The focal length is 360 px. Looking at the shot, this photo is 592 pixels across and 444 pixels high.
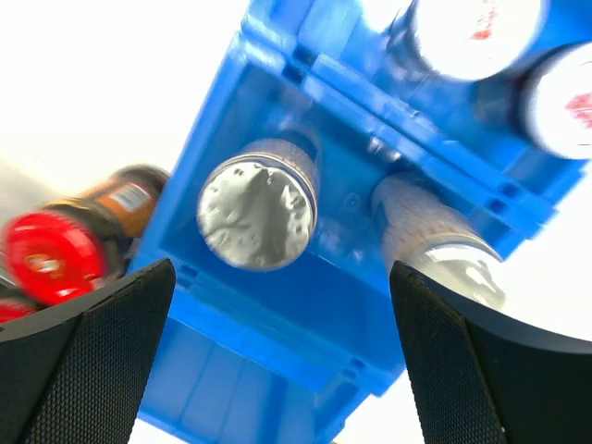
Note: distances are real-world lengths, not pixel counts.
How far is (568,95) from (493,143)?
0.340 ft

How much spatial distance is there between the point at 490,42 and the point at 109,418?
9.03 inches

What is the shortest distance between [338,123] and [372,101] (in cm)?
11.2

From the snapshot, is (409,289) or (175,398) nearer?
(409,289)

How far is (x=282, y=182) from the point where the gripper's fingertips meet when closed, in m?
0.043

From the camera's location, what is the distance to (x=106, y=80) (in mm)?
309

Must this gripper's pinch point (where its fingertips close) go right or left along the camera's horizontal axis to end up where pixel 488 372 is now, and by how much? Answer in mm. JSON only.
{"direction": "right", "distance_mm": 46}

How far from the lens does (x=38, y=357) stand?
0.072 metres

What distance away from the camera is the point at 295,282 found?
0.295 metres

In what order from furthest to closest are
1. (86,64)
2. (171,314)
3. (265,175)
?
1. (171,314)
2. (86,64)
3. (265,175)

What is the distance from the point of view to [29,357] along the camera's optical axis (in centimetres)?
7.0

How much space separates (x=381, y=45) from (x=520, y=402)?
0.273 meters

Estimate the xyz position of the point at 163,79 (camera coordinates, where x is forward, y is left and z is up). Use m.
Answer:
(0.305, 0.113, 0.126)

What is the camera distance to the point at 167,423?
305 mm

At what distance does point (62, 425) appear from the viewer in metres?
0.081

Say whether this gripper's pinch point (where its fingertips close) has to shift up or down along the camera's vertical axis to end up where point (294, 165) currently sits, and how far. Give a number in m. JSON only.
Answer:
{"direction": "up", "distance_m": 0.049}

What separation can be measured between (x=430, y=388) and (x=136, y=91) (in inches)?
12.51

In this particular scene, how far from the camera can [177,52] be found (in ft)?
0.968

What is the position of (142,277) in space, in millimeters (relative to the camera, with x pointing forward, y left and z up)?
(122, 52, -17)

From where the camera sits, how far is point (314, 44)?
0.280 meters

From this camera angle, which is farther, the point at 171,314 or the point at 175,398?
the point at 171,314

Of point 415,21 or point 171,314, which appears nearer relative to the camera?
point 415,21

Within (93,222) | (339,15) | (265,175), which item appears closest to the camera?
(265,175)

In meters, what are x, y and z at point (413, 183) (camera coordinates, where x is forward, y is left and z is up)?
(0.279, -0.091, 0.034)

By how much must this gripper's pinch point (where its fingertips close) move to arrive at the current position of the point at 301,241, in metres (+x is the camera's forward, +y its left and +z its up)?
(0.031, -0.009, 0.009)

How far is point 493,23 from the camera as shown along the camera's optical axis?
0.182 m

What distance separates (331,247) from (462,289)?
0.174 meters
